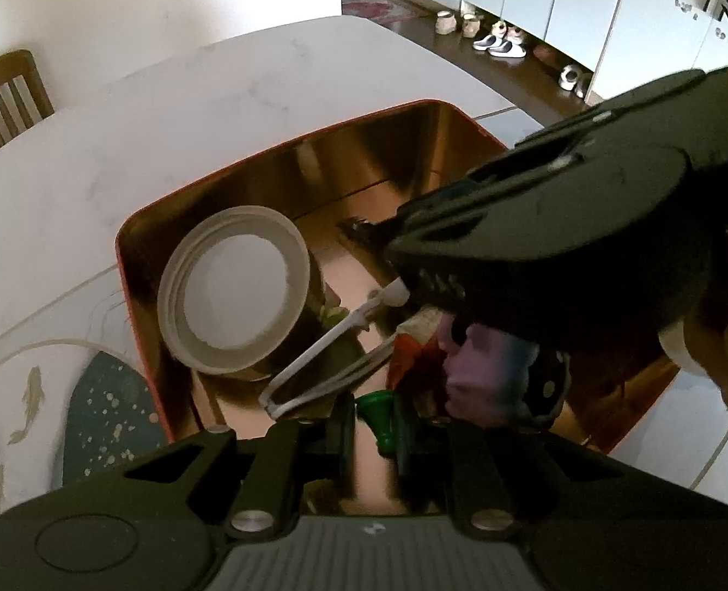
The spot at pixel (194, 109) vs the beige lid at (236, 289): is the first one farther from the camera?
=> yes
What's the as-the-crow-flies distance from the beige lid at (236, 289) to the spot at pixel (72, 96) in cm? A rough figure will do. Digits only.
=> 107
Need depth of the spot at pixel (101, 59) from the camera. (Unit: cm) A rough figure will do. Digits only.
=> 75
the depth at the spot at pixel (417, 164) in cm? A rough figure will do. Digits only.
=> 23
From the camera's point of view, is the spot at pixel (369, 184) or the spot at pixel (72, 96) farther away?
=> spot at pixel (72, 96)
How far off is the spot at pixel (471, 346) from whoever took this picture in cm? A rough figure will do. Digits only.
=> 14
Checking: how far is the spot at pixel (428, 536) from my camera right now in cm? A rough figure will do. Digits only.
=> 6
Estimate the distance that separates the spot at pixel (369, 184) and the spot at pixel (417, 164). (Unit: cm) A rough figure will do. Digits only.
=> 3
